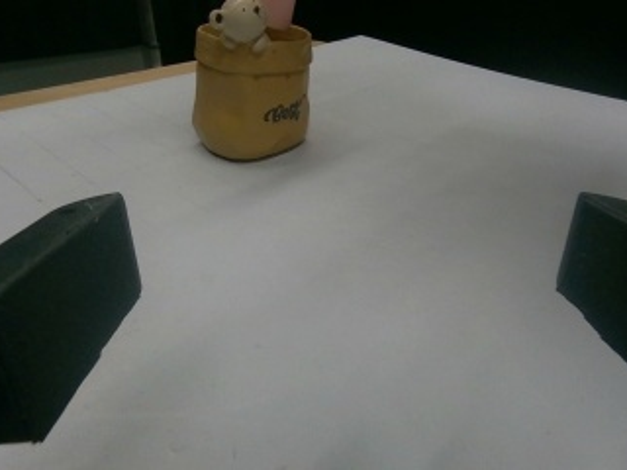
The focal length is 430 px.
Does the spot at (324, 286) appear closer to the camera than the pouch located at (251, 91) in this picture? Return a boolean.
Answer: true
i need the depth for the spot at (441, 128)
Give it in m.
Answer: About 0.373 m.
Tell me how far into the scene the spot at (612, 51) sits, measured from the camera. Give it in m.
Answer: Looks like 0.500 m.
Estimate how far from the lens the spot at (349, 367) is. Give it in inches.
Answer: 6.5 in or so.
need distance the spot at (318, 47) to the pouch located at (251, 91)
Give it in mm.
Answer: Approximately 356 mm.
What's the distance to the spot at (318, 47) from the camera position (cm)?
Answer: About 58.1 cm from the camera.
